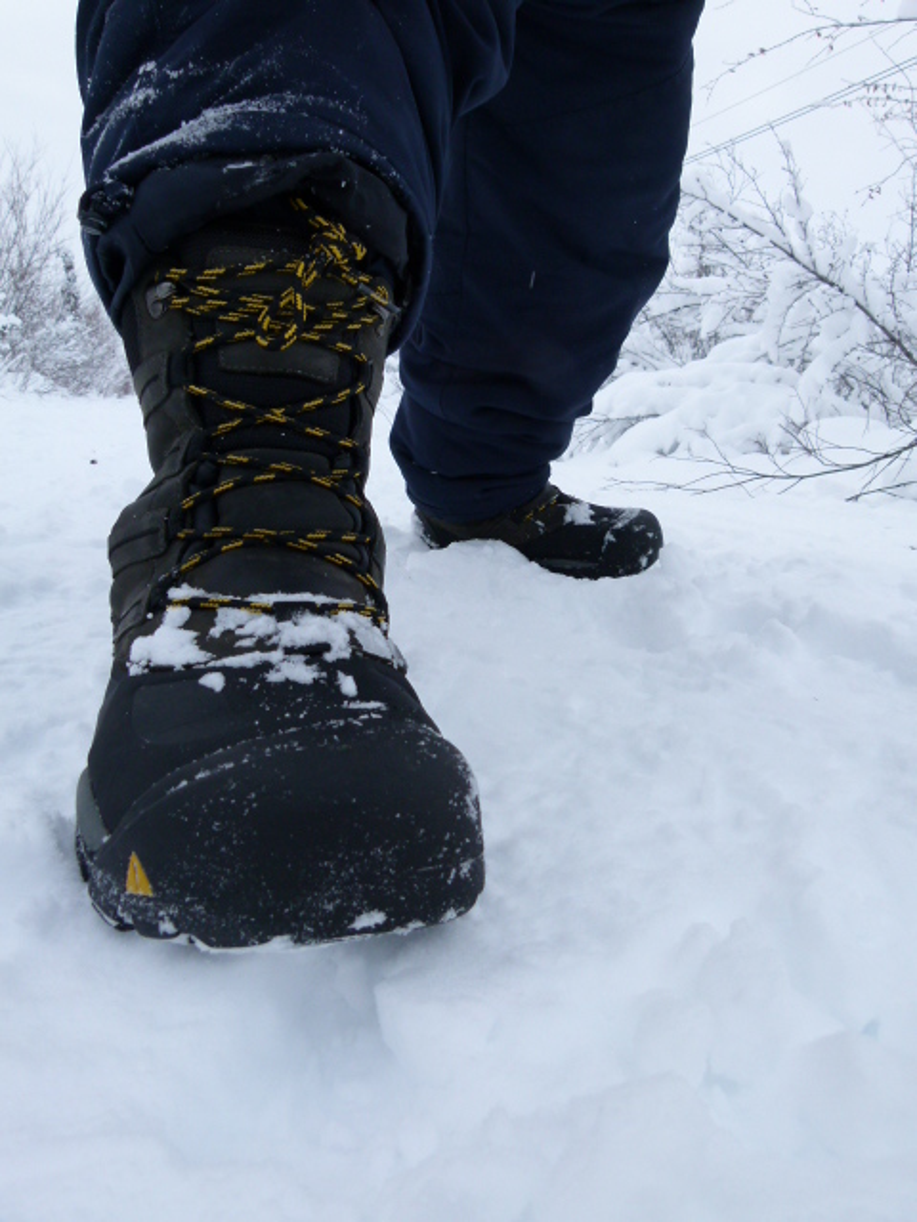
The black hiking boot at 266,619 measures four inches across.
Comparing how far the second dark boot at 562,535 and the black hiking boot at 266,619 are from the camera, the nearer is the black hiking boot.
